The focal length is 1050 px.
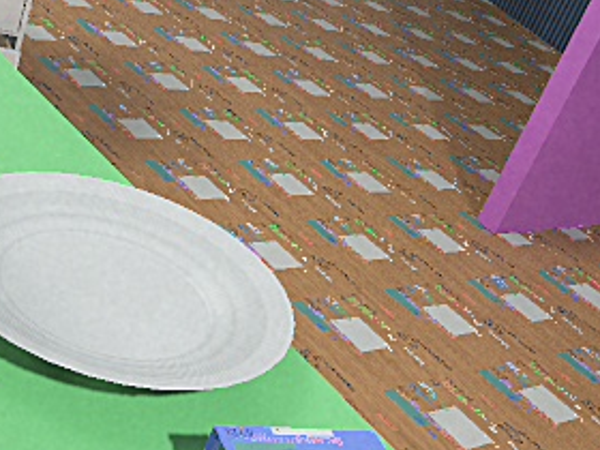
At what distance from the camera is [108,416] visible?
475mm

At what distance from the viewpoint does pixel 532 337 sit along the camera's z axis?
2238 millimetres

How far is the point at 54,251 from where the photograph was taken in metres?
0.575

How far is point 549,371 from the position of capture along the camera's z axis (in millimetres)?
2132

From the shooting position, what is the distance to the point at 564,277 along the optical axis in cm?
258.4

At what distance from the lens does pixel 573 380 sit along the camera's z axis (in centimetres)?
213.7
